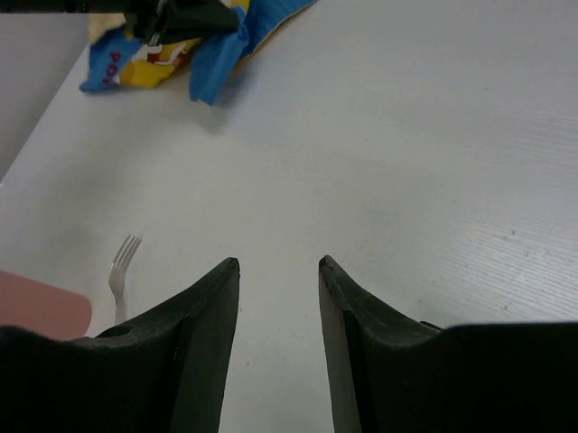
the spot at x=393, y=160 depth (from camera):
33.3 centimetres
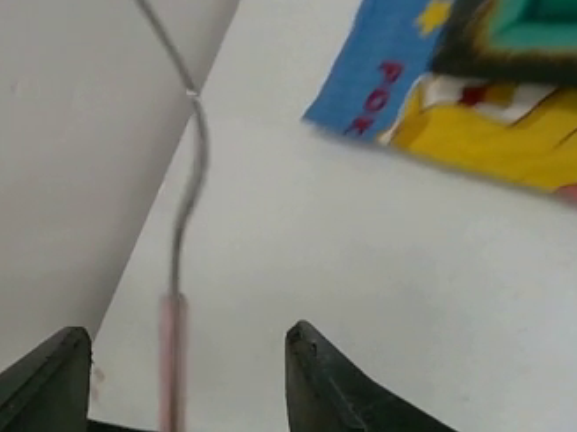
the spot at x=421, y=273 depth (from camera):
43.3 centimetres
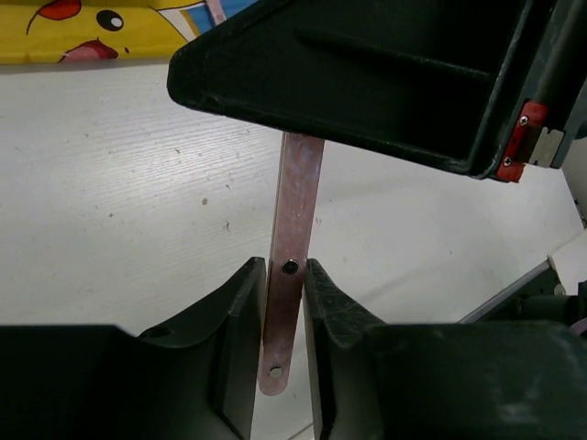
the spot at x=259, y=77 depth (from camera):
9.5 centimetres
